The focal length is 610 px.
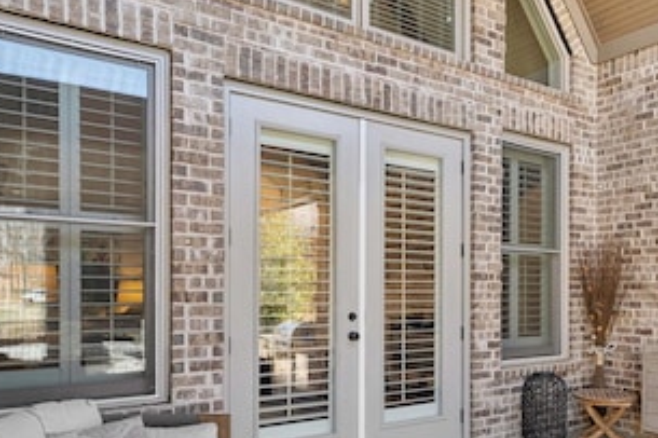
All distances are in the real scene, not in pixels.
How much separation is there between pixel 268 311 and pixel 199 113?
1.25 meters

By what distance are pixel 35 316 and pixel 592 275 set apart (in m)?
4.24

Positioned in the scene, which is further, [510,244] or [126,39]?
[510,244]

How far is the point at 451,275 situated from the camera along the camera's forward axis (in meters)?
4.71

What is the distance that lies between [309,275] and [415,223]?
949 millimetres

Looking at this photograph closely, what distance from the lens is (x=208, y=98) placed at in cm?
396

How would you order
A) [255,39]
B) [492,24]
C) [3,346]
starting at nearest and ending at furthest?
[3,346] < [255,39] < [492,24]

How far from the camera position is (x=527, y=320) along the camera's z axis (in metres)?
5.19

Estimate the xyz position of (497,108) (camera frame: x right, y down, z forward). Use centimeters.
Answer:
(140, -89, 504)

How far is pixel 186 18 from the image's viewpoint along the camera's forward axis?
13.0 ft

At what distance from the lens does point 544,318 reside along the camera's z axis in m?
5.28

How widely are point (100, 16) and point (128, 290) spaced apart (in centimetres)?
145

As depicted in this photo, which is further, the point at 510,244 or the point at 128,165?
the point at 510,244

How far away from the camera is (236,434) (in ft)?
12.5

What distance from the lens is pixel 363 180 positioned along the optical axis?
14.6 ft

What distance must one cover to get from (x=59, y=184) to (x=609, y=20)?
15.1ft

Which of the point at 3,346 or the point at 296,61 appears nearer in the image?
the point at 3,346

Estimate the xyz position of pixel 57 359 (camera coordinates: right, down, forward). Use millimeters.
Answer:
(-1386, 762, 3488)

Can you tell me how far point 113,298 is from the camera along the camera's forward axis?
3675 millimetres

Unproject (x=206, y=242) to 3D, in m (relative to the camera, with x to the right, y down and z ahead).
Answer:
(-0.69, 0.16, 3.84)

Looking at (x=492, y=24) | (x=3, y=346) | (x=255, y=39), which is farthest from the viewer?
(x=492, y=24)

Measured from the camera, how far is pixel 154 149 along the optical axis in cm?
384

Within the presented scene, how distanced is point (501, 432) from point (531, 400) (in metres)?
0.37
